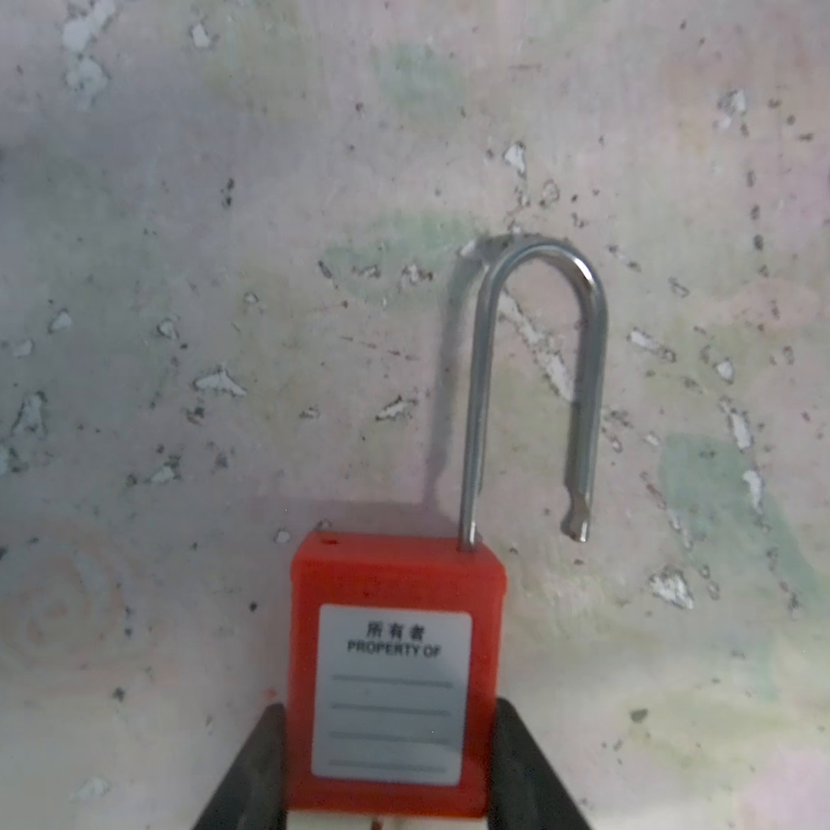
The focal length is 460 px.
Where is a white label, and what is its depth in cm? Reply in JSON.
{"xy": [393, 655], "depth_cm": 8.2}
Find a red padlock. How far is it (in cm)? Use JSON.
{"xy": [398, 600], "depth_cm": 8.2}
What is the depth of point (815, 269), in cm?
9.9
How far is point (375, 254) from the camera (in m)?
0.098
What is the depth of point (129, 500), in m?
0.101
